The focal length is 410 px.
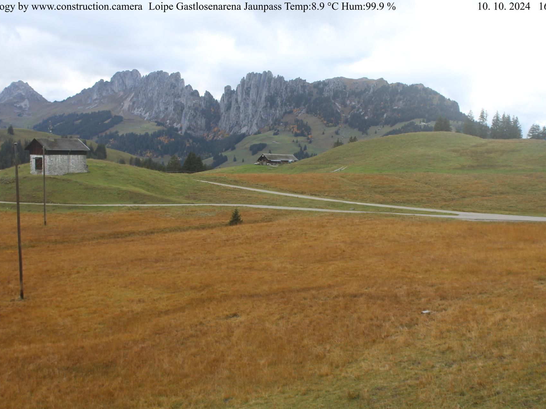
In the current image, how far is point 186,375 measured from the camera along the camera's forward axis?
48.6 ft

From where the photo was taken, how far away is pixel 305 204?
2623 inches

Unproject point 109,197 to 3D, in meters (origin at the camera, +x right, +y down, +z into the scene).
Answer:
(-28.44, -1.13, 70.44)

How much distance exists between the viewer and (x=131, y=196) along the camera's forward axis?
7164cm

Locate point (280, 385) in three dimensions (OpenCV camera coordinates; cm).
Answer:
(24, 604, 1348)

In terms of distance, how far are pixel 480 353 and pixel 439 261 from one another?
1641 cm

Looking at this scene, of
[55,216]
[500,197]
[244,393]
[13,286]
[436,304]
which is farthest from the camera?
[500,197]

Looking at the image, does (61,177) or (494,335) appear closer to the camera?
(494,335)

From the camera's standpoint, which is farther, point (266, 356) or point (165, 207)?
point (165, 207)

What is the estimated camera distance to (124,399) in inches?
526

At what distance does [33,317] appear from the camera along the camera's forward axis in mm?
22222

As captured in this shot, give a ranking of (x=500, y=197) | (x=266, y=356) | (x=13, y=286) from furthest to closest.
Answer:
1. (x=500, y=197)
2. (x=13, y=286)
3. (x=266, y=356)

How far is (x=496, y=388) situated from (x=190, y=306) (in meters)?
16.0

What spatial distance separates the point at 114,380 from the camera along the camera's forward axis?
14667 millimetres

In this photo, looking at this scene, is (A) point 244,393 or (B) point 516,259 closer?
(A) point 244,393

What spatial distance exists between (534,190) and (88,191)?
81055 millimetres

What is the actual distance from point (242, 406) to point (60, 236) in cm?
4098

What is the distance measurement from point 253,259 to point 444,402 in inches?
916

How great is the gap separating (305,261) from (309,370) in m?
17.7

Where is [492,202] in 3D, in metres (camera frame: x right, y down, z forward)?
(35.86, -0.33, 66.38)

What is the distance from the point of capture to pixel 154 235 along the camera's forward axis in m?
46.8

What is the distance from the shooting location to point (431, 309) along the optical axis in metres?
19.6

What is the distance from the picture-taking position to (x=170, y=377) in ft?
48.0
